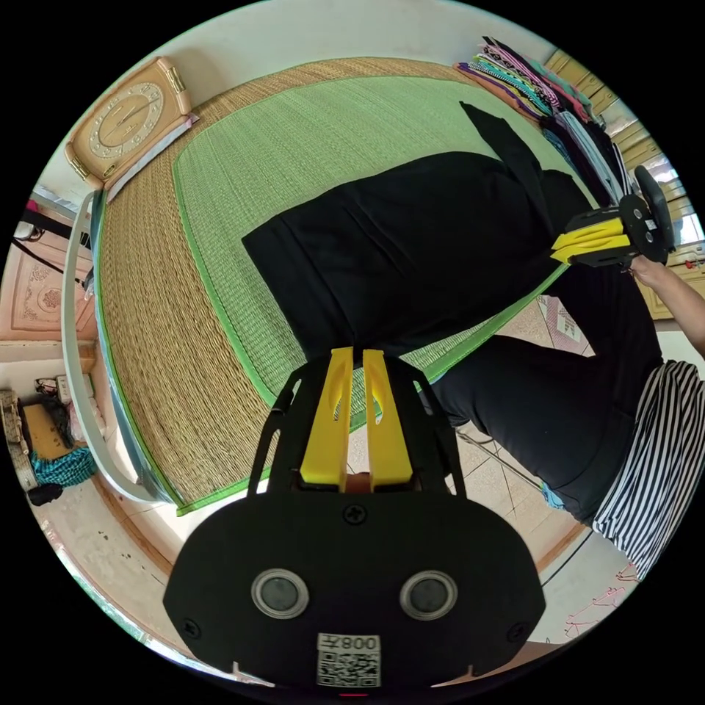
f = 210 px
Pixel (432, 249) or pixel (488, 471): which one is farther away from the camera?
pixel (488, 471)
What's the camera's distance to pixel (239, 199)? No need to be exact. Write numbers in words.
two hundred thirty-two millimetres
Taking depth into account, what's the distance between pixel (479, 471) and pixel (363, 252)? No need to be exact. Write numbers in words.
one thousand two hundred twenty millimetres
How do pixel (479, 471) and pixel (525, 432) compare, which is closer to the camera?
pixel (525, 432)
